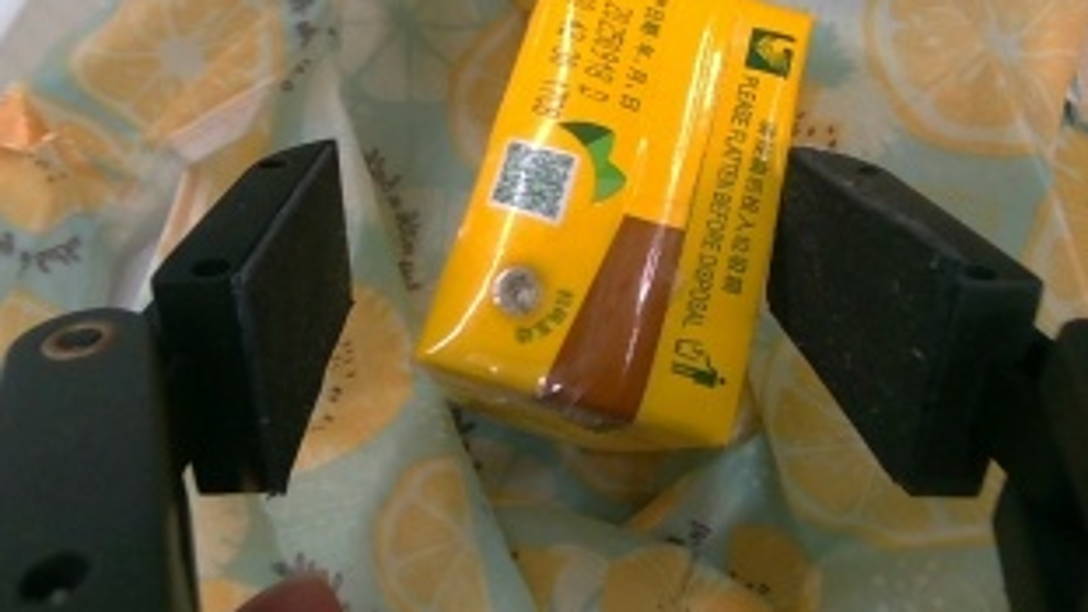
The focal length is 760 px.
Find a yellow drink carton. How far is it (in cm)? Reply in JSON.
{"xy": [606, 271], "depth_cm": 9.6}
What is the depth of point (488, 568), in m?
0.130
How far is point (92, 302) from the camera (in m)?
0.187
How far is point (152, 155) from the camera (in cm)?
16.4
